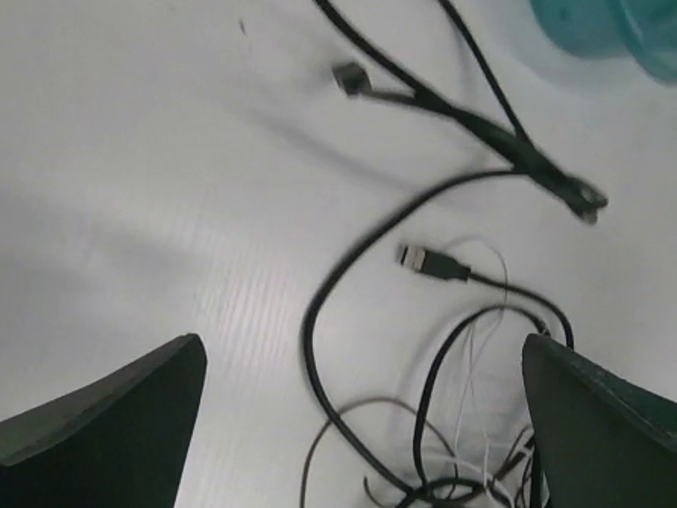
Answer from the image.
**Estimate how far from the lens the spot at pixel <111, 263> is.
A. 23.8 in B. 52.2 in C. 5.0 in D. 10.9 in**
D

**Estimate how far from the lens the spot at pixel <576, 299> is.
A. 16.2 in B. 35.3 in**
A

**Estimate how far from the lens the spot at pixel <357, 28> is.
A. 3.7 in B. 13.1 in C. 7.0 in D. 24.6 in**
B

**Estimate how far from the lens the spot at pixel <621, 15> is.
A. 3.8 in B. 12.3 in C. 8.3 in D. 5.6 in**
B

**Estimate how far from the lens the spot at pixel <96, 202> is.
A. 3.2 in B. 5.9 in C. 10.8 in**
C

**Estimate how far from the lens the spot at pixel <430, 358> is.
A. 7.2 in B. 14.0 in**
B

